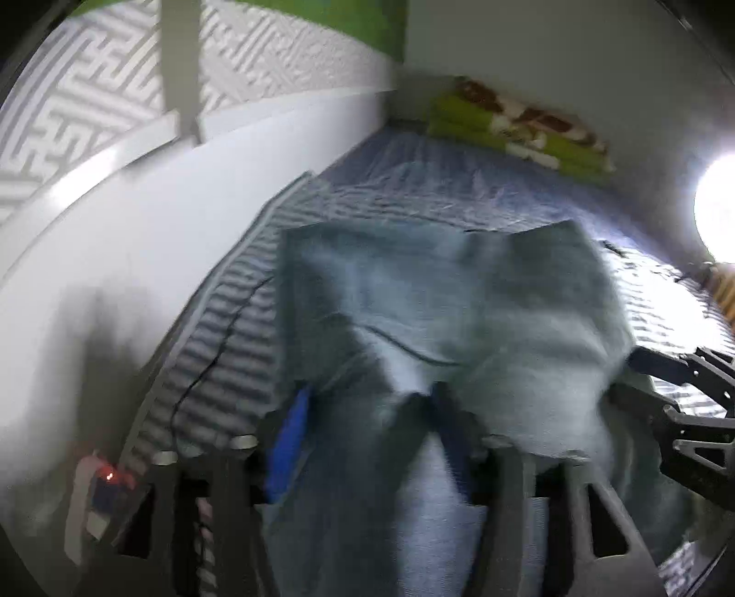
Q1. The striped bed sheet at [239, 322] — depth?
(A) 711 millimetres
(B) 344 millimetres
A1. (B)

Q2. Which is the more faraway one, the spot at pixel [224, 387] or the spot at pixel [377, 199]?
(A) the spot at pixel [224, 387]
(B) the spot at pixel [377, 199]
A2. (B)

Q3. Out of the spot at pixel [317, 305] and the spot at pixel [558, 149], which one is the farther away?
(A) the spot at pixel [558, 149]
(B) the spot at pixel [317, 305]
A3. (A)

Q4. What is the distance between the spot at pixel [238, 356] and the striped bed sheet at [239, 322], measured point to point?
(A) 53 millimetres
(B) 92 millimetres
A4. (A)

